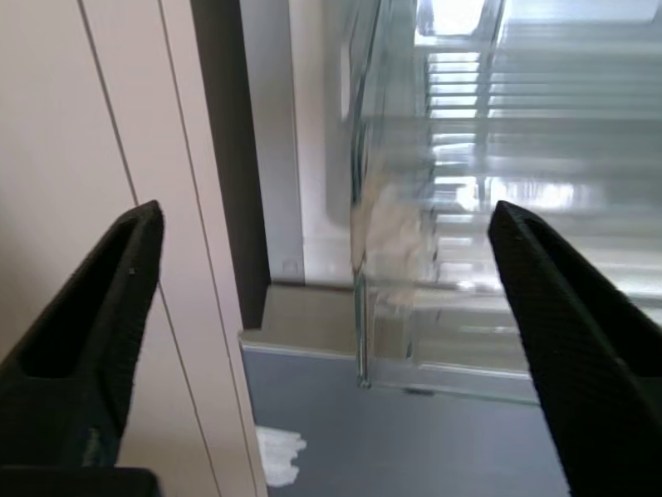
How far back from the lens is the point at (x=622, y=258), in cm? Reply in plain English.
Approximately 37.3 cm.
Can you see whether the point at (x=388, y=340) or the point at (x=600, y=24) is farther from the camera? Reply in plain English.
It would be the point at (x=388, y=340).
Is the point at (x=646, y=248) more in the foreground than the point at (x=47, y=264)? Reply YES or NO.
YES
